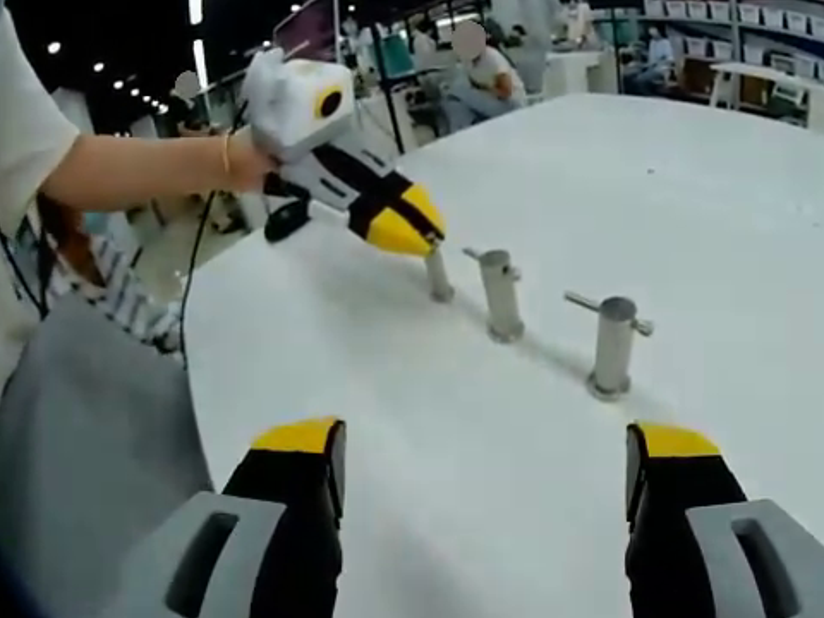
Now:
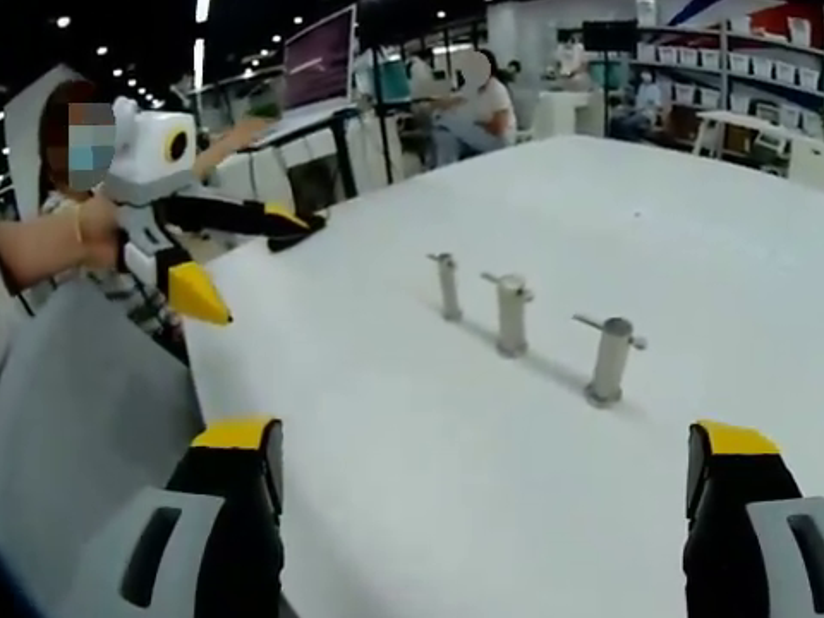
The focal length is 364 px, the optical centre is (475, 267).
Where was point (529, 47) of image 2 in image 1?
[534, 10]
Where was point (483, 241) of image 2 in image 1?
[483, 212]
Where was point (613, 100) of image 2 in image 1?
[625, 57]
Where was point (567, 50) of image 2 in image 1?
[571, 11]
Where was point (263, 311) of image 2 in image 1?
[259, 307]
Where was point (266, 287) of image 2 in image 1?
[264, 281]
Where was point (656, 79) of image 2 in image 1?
[666, 34]
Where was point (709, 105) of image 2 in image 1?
[723, 57]
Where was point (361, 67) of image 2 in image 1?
[361, 45]
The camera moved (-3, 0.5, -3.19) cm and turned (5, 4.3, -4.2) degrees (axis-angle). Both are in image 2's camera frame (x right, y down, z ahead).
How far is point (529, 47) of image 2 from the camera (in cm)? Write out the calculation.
Same point in image 1: (534, 10)
Lens distortion: too large to triangulate
Depth ~ 528.3 cm
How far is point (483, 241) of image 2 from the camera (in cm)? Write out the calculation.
Same point in image 1: (483, 212)
Lens distortion: small
With the camera's turn undone = (483, 212) rotated by (-5, -4.3, 4.2) degrees = (459, 244)
Parallax in x = 459 - 483 = -24 px
Pixels from centre = 459 - 475 = -16 px
Depth = (focal length * move right - pixels from centre * move ahead) / parallax = (364 * (-3) - (-16) * (-3.19)) / (-24) = (-1092 - 51.04) / (-24) = -1143.04 / (-24) = 47.6 cm
